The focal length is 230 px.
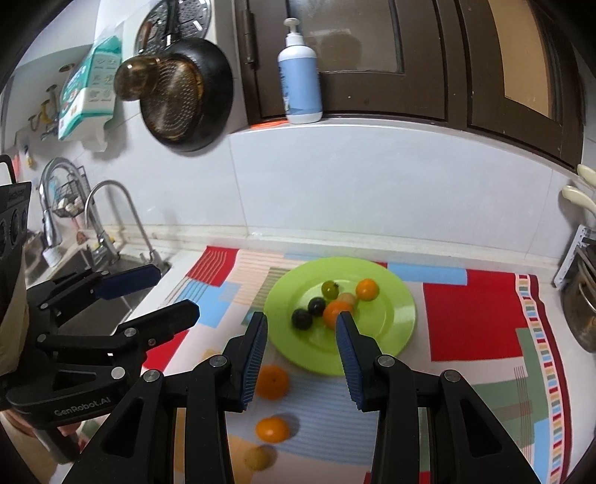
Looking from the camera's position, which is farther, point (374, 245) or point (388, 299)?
point (374, 245)

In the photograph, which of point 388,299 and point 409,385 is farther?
point 388,299

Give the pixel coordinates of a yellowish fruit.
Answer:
(259,458)

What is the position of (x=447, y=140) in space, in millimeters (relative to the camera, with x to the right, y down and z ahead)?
(210, -166, 249)

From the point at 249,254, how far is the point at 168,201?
0.802 feet

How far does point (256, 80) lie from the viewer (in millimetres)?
323

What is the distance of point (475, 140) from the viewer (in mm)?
234

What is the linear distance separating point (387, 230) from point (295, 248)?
0.168 metres

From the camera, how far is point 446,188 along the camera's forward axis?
0.292 meters

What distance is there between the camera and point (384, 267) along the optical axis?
36.6cm

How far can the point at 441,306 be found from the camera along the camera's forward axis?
30.5 cm

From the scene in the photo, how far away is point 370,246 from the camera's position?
382 mm

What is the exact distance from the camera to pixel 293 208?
393 mm

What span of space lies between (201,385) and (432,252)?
39.2cm

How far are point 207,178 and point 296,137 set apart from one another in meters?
0.195

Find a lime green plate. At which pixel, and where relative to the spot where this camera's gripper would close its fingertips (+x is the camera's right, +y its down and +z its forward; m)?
(391, 328), offset (0.120, 0.060, 0.152)

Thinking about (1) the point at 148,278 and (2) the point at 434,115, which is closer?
(1) the point at 148,278

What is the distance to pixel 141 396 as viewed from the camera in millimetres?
50

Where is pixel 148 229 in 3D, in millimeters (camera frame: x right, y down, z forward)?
(-428, -74, 535)
